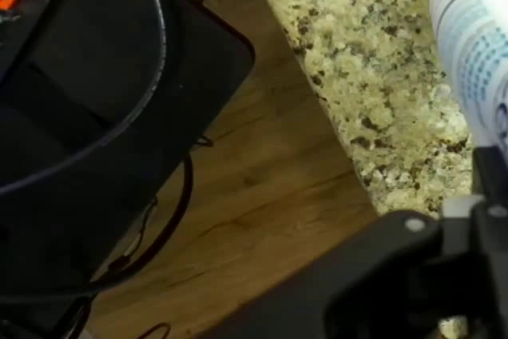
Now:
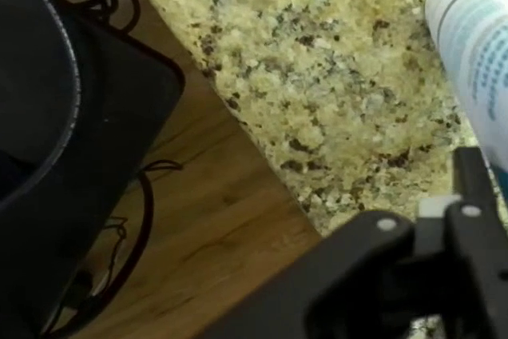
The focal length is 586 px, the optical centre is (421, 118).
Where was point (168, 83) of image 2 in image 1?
[240, 57]
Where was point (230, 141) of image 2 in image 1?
[256, 124]
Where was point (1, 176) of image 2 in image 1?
[78, 128]
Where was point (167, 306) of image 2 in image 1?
[177, 278]
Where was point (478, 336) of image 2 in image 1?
on the gripper
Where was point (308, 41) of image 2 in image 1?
[392, 31]
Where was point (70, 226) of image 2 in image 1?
[134, 181]
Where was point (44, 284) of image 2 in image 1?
[102, 233]
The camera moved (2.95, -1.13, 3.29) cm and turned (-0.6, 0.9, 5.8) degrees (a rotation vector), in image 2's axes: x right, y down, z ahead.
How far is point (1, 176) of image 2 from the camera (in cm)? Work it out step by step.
Same point in image 1: (78, 128)
Lens distortion: small
Corrected for the turn = (78, 128) rotated by (0.6, -0.9, -5.8) degrees = (68, 157)
Parallax in x = 68 - 1 = 67 px
Pixels from centre = 68 - 421 = -353 px
Depth = (focal length · move right - pixels from centre · move ahead) / parallax = (586 · 2.95 - (-353) · 3.29) / 67 = (1728.7 - (-1161.37)) / 67 = 2890.07 / 67 = 43.1 cm
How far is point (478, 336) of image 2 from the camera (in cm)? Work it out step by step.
Same point in image 1: it moves with the camera, so can't triangulate
Estimated depth ≈ 8.7 cm
